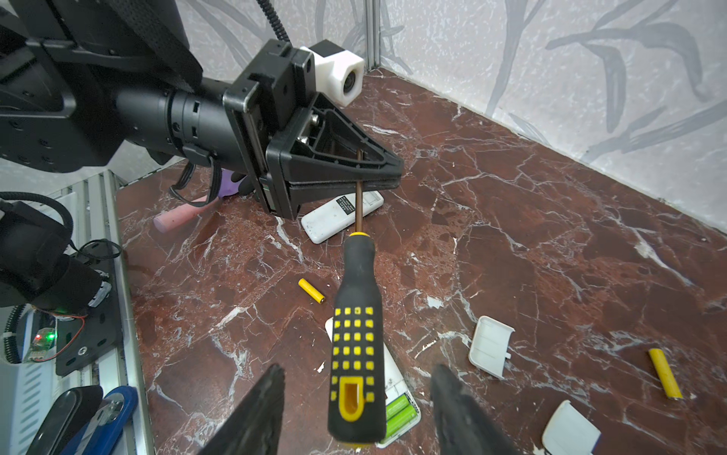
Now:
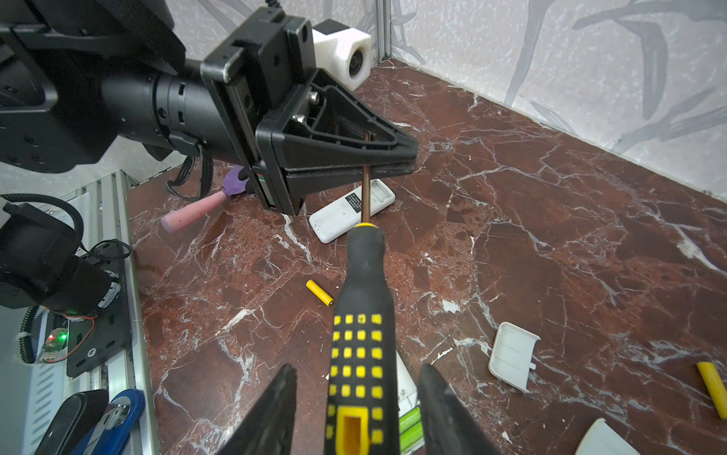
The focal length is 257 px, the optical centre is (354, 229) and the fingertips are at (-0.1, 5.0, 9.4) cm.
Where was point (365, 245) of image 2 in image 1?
[359, 251]
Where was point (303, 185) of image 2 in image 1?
[303, 196]
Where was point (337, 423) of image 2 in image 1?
[339, 389]
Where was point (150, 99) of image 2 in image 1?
[165, 113]
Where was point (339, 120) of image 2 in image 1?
[335, 137]
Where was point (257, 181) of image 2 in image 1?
[262, 190]
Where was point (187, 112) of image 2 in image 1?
[200, 127]
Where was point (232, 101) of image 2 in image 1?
[247, 125]
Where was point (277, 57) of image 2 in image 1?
[286, 86]
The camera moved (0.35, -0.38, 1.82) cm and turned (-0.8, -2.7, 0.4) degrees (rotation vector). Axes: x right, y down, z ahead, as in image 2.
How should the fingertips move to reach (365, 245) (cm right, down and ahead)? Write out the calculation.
Same point in image 1: (359, 251)
Lens distortion: small
Without the rotation = (359, 251) rotated by (0.8, 2.7, -0.4) degrees = (371, 247)
Parallax in x = 371 − 365 = 6 px, too small to triangulate
Depth by eye ≈ 11.6 cm
Right of the camera = (x − centre x) × depth / focal length = (365 − 354) × 11.6 / 257 = 0.5 cm
Down from the camera = (y − centre y) × depth / focal length = (245 − 229) × 11.6 / 257 = 0.7 cm
From the fingertips = (right, down, depth) − fingertips = (0.5, 0.7, 11.6) − (-0.1, 5.0, 9.4) = (0.6, -4.3, 2.2) cm
If I closed now, would that point be between the fingertips? no
